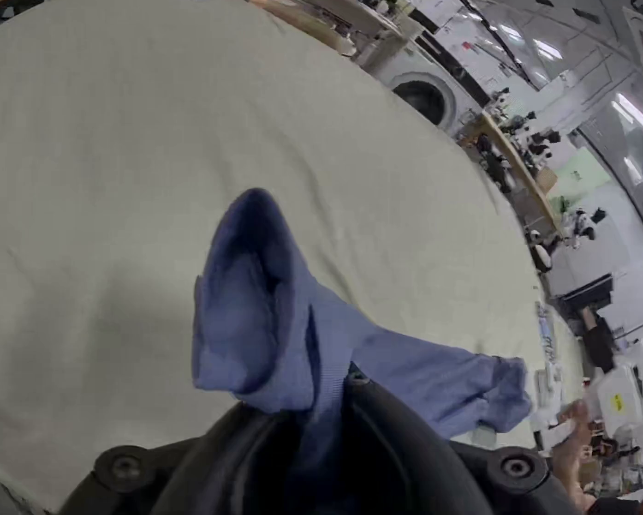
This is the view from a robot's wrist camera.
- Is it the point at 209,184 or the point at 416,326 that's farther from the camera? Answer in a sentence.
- It's the point at 416,326.
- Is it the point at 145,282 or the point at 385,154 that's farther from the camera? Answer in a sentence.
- It's the point at 385,154.
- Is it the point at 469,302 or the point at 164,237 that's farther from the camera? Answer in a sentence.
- It's the point at 469,302.
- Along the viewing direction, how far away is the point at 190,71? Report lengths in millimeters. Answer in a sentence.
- I'd estimate 302mm.
